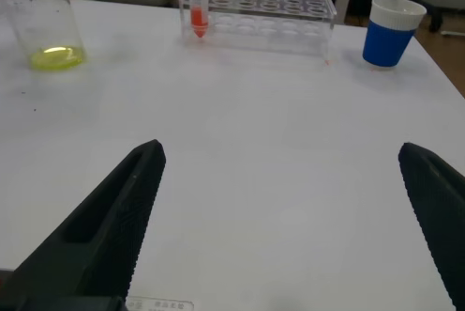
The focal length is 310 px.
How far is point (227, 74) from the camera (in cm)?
44.7
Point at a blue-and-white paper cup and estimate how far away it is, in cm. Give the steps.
Location: (397, 14)
Edges: (368, 28), (411, 36)
Apparent size = sqrt((411 - 368)**2 + (36 - 28)**2) = 44 px
True size ~ 6.5 cm
Depth = focal length * true size / apparent size = 310 * 6.5 / 44 = 45.8 cm
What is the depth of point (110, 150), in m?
0.317
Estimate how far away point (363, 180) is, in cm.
31.6
